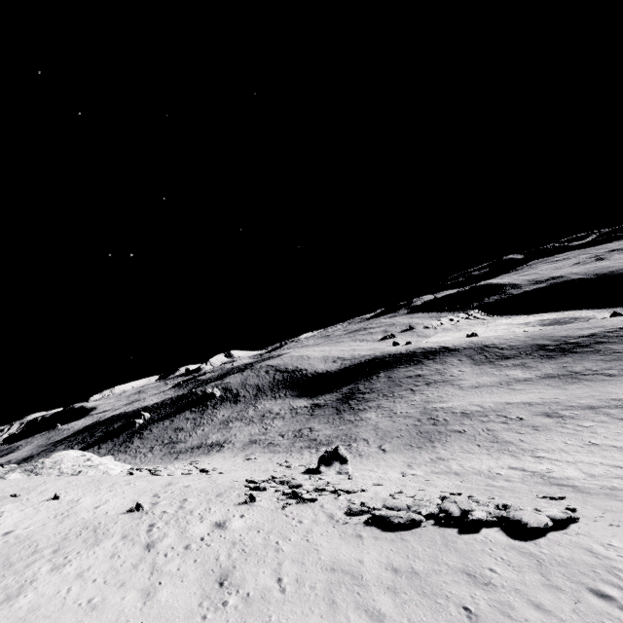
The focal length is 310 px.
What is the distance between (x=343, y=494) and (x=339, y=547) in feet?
22.9

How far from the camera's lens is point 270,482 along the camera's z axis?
24.5 m

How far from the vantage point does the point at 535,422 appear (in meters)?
30.1

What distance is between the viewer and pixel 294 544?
13.4 metres

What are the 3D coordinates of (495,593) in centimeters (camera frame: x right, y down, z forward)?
(569, 869, 960)

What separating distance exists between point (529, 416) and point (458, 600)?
29.1m

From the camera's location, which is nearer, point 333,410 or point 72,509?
point 72,509

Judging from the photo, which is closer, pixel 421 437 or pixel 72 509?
pixel 72 509

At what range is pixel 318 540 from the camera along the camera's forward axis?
1351 centimetres

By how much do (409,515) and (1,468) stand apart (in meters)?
41.5

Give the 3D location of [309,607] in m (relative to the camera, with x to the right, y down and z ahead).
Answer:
(-0.08, 9.31, 9.78)

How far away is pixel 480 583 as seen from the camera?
10047mm

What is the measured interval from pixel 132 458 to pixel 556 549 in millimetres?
81037

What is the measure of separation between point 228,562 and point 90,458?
97.3 ft

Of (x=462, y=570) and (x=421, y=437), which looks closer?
(x=462, y=570)

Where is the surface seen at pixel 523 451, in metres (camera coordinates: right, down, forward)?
(17.20, 11.35, 25.31)

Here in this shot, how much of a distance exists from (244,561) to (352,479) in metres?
14.7

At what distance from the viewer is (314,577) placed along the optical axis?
1116cm

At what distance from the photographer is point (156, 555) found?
1352cm

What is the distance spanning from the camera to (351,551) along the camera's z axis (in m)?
12.5

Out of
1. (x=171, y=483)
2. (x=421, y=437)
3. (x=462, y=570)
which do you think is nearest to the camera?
(x=462, y=570)

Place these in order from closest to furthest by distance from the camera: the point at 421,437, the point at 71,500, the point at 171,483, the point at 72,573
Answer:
the point at 72,573 < the point at 71,500 < the point at 171,483 < the point at 421,437

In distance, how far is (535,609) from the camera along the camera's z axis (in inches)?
349
